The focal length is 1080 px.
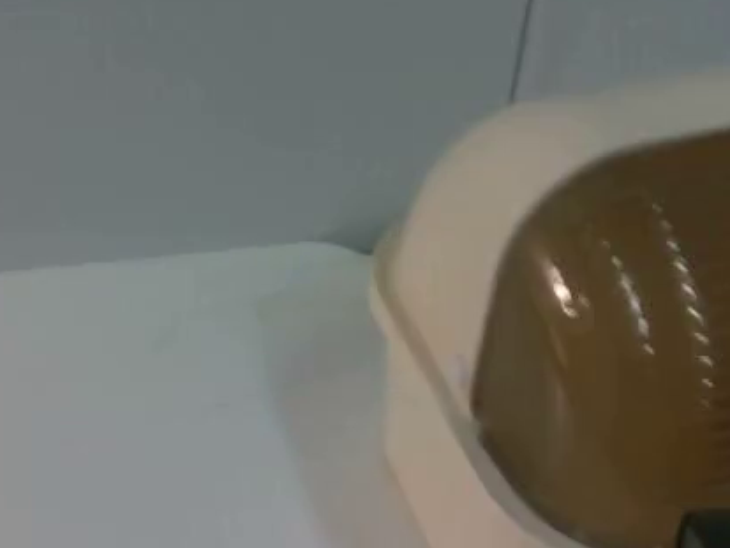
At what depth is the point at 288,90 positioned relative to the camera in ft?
2.297

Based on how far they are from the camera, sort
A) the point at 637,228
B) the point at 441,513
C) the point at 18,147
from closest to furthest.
the point at 637,228
the point at 441,513
the point at 18,147

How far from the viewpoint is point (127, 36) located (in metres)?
0.649

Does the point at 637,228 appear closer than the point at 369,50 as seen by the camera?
Yes

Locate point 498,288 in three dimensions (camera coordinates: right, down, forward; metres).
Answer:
(0.055, 0.006, 0.453)

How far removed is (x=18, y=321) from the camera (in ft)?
2.319

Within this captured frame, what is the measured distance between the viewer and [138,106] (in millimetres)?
681

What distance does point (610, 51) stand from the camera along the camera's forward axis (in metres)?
0.748

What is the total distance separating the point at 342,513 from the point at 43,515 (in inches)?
6.49

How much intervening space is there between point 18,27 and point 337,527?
0.342 m

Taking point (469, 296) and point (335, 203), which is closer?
point (469, 296)

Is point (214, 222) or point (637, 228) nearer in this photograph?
point (637, 228)

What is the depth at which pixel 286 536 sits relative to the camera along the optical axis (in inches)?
23.16

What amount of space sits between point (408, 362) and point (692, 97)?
0.568ft

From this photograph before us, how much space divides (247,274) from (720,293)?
1.314 ft

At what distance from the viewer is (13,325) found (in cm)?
70.3

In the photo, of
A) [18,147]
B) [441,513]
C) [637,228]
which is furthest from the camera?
[18,147]

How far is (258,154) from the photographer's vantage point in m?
0.725

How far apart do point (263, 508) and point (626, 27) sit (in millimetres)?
400

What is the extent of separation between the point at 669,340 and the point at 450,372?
108 mm

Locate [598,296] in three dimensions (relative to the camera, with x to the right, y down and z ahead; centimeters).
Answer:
(9.1, 0.9, 42.7)

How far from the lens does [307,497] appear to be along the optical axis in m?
0.610

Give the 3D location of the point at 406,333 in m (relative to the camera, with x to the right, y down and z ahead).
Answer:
(0.020, 0.029, 0.522)
